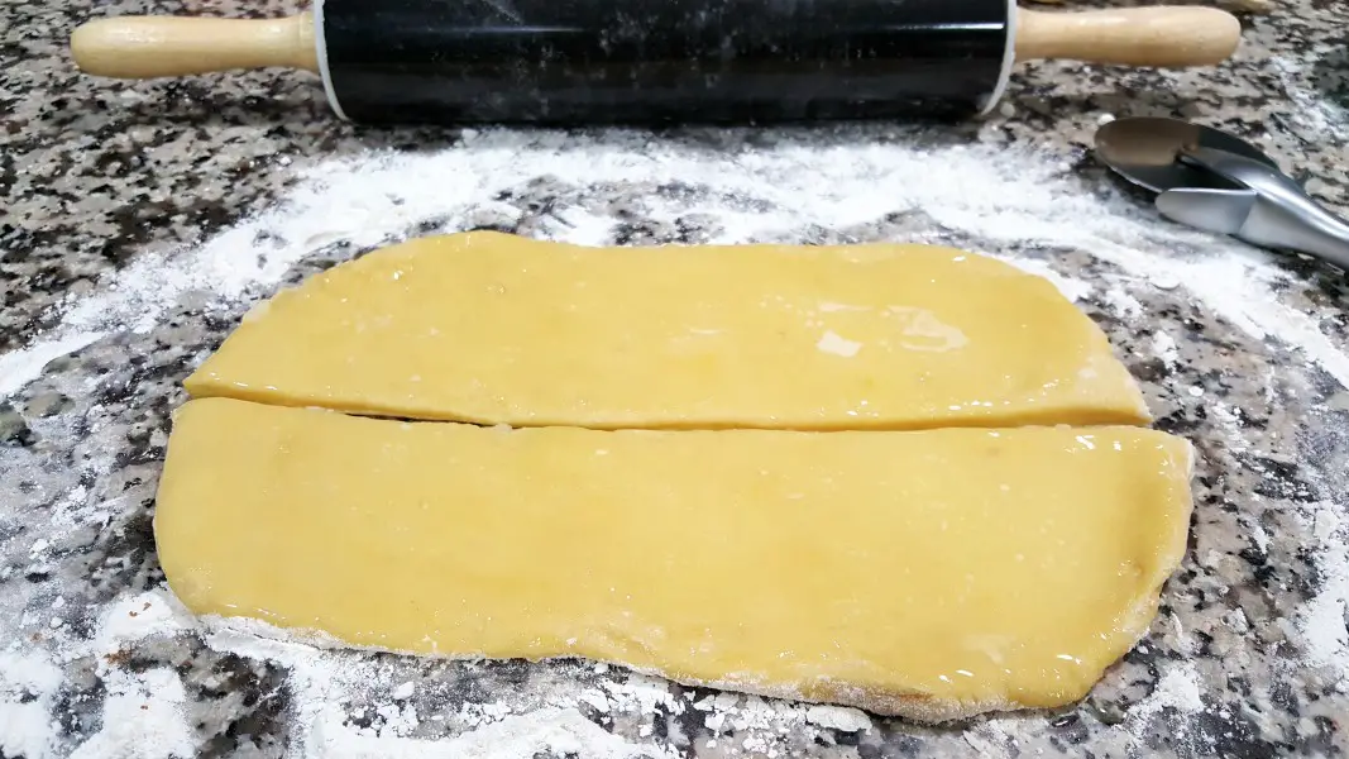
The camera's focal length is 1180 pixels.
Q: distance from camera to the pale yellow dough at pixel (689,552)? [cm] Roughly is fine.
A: 32
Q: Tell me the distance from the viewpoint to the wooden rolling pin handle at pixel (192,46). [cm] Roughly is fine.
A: 45
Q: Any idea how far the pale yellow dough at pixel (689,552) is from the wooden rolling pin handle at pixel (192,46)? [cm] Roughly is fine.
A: 29
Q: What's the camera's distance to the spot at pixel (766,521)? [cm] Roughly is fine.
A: 33
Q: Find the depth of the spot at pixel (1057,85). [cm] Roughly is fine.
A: 51
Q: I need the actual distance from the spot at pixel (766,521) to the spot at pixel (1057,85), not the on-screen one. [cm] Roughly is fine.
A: 28
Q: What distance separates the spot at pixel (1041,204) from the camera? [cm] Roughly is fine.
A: 45
